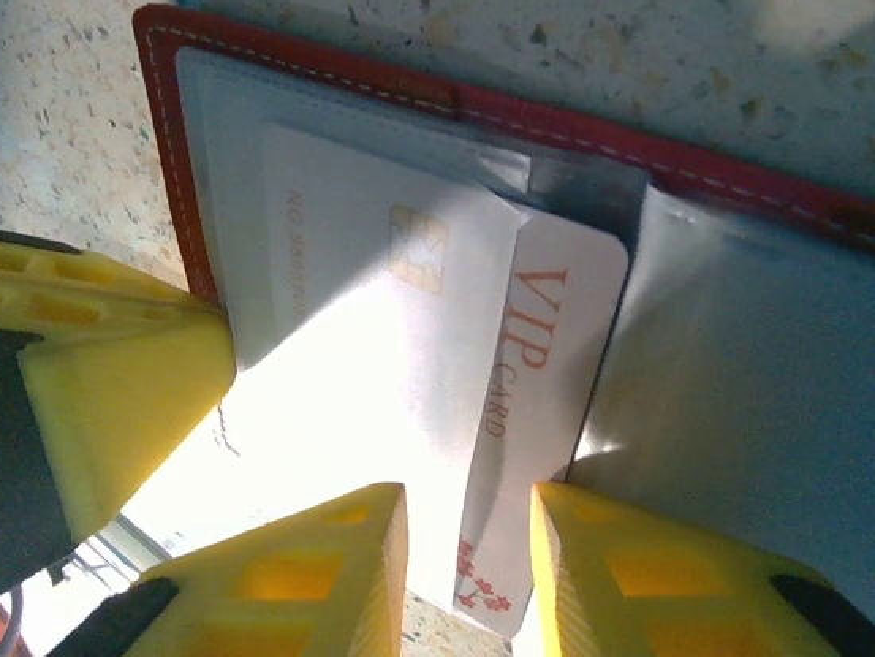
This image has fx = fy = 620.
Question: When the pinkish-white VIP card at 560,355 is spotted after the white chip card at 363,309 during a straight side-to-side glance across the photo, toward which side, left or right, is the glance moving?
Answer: right

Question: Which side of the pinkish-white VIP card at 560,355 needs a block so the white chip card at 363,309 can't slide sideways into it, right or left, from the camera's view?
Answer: left

